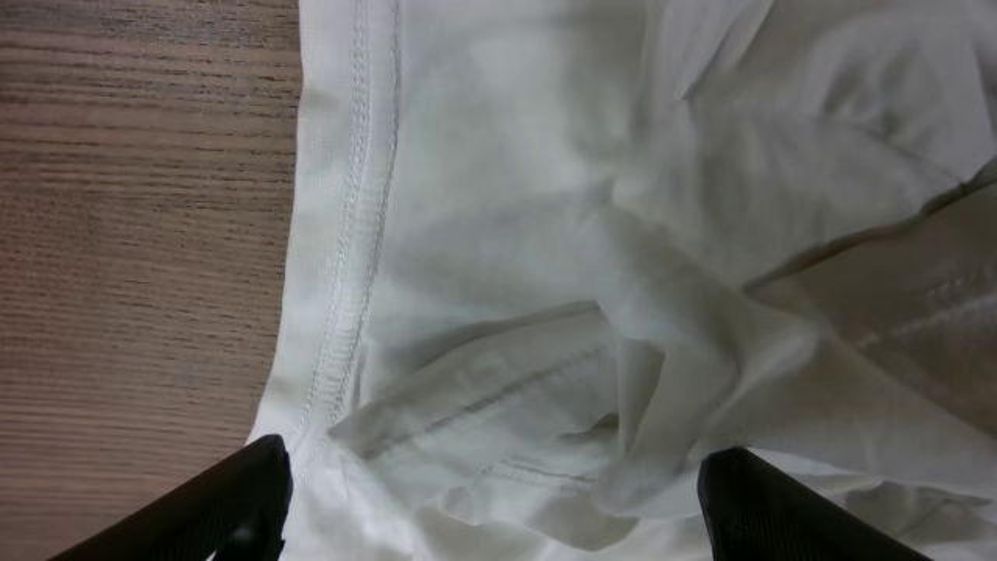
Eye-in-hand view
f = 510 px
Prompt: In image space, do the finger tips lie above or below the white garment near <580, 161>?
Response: below

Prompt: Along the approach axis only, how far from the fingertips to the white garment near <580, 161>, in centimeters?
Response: 3.6

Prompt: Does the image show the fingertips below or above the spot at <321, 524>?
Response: above

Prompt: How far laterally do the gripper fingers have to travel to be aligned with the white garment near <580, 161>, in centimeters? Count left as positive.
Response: -1.8

